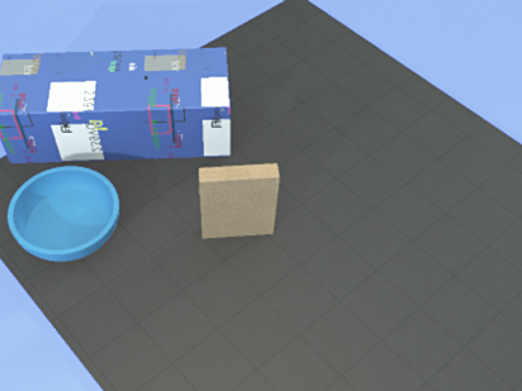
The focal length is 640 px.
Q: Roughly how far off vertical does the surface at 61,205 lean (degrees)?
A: 90
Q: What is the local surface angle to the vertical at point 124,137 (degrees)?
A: 0
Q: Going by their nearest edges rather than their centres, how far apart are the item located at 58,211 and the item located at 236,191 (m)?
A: 0.047
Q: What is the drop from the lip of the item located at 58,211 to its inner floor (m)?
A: 0.014
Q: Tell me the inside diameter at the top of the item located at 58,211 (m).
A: 0.057
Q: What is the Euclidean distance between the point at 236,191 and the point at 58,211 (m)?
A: 0.112
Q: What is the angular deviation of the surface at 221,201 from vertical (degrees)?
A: 0
